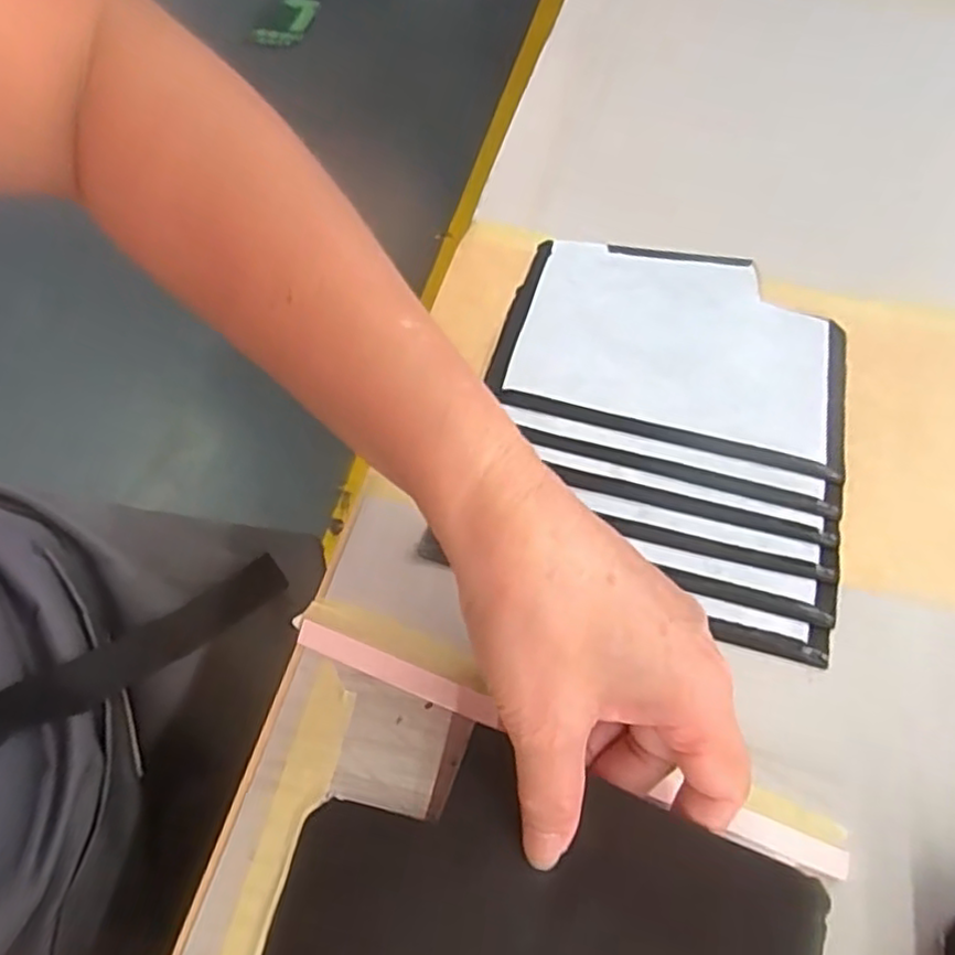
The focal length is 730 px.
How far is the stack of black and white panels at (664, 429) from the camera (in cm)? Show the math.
Edge pixels: (721, 258), (721, 643)
Physical size: about 18.7 cm
Size in the image = 643 - 258 = 385 px
Distance = focal length * physical size / size in the image = 730 * 18.7 / 385 = 35.5 cm
